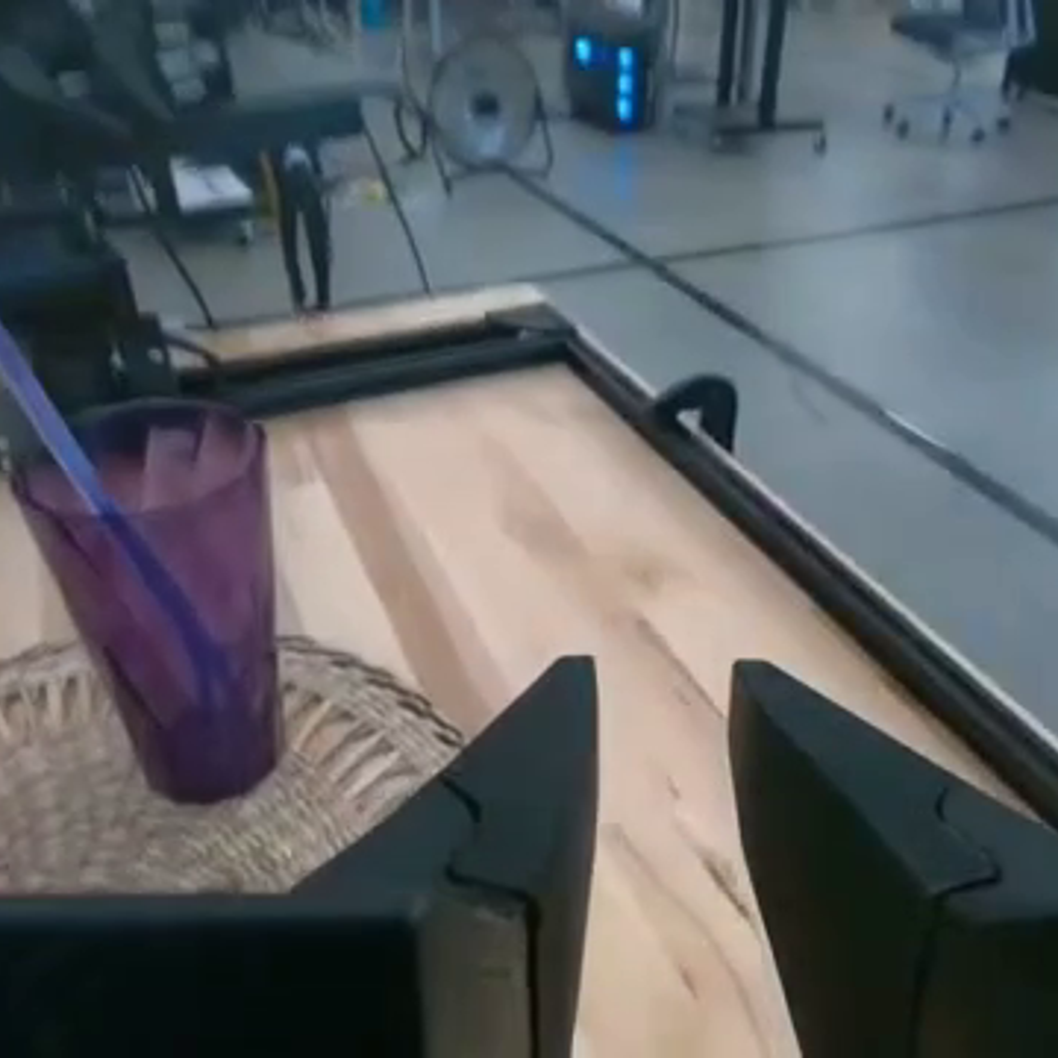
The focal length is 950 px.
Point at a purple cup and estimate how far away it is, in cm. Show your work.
Pixel: (177, 454)
Edges: (112, 409), (275, 760)
Size in pixels = sqrt((275 - 112)**2 + (760 - 409)**2) = 387 px
Real size ~ 16.2 cm
Distance from the camera = focal length * real size / size in pixels = 950 * 16.2 / 387 = 39.8 cm
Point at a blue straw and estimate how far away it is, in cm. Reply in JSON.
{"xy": [98, 504], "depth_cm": 31.3}
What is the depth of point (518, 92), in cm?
460.9
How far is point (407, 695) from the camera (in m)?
0.47
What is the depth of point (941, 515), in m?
2.17
